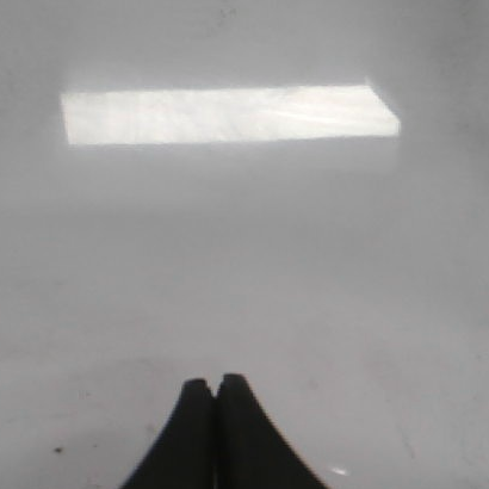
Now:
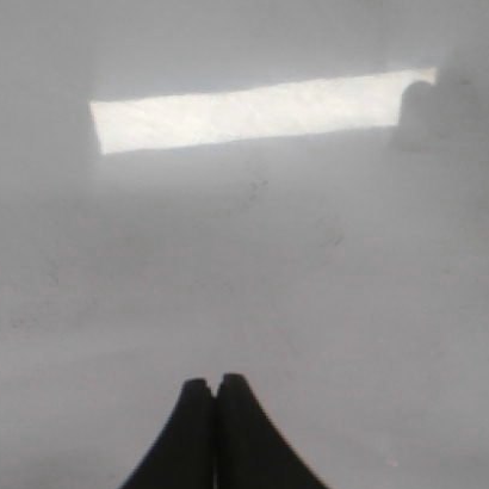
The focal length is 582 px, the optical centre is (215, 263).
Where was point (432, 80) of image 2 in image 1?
out of view
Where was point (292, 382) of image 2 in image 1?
[247, 208]
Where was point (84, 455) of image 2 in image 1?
[27, 268]
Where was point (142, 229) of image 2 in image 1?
[103, 50]
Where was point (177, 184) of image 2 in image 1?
[142, 8]
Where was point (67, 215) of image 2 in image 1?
[25, 29]
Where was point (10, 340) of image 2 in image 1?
out of view
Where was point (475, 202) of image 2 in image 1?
[438, 47]
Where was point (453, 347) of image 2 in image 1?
[408, 183]
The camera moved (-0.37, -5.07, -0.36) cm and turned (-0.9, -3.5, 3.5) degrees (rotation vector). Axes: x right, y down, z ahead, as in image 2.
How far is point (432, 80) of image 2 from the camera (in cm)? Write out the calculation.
Match in image 1: out of view, so can't triangulate
Depth by eye ≈ 17.1 cm
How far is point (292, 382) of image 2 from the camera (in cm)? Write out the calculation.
Match in image 1: (247, 208)
Lens distortion: small
With the camera's turn undone = (247, 208) rotated by (0.9, 3.5, -3.5) degrees = (279, 196)
Disparity in y = 196 - 382 = -186 px
Pixels from centre = 196 - 263 = -67 px
Depth = (focal length * move down - pixels from centre * move ahead) / disparity = (582 * (-5.07) - (-67) * (-0.36)) / (-186) = (-2950.74 - 24.12) / (-186) = -2974.86 / (-186) = 16.0 cm
